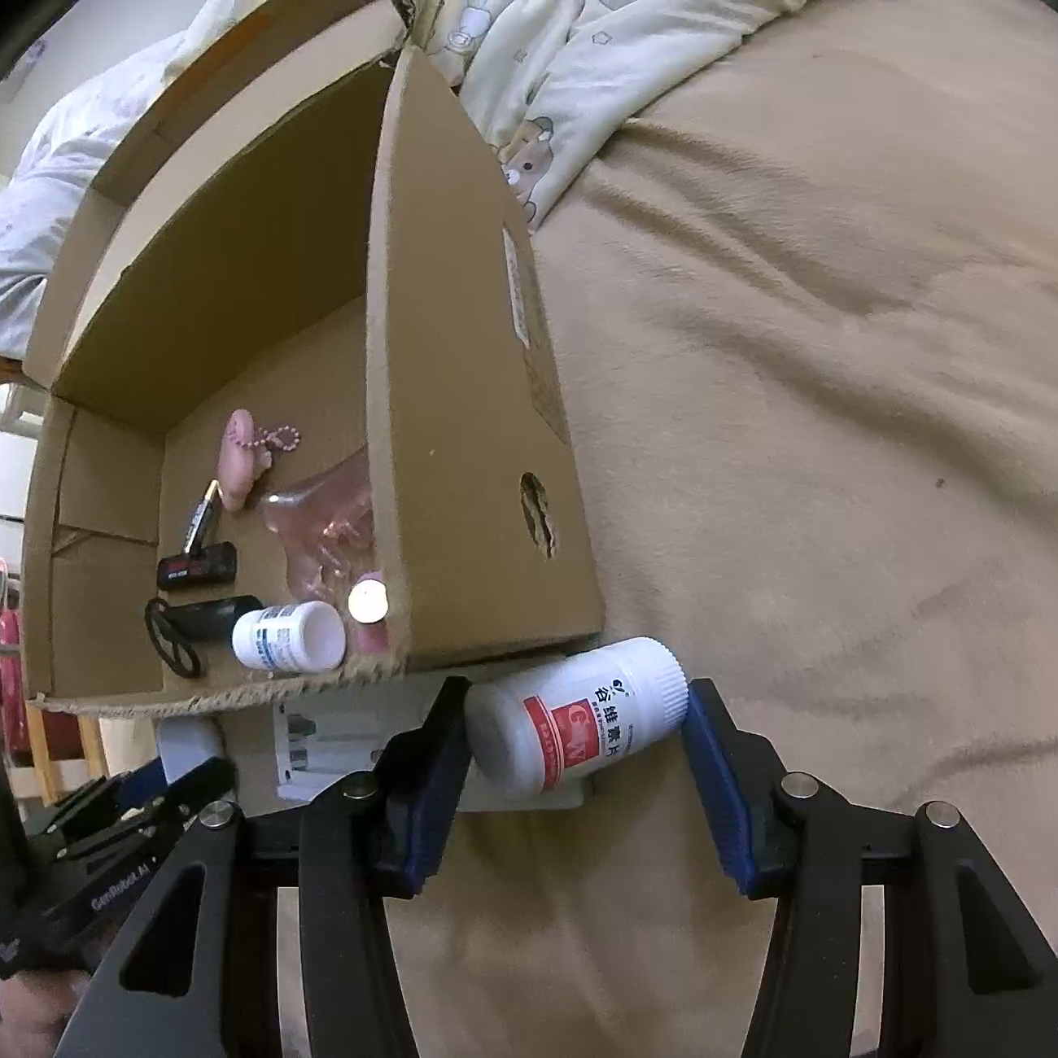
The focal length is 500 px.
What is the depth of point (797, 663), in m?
0.124
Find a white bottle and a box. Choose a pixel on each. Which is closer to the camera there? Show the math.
White bottle: pixel (546, 725), depth ≈ 9.6 cm
Box: pixel (325, 262), depth ≈ 16.9 cm
Comparison: 9.6 < 16.9
Answer: white bottle
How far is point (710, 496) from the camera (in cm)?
13.8
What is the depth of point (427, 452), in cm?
7.0
